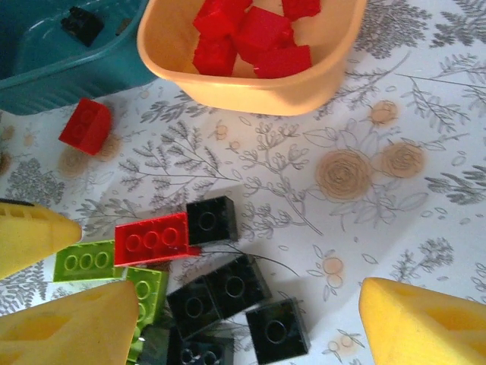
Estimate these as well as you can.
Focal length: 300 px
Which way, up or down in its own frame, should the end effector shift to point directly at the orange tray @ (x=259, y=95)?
Move the gripper up.
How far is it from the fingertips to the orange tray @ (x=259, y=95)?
I estimate 14.2 cm.
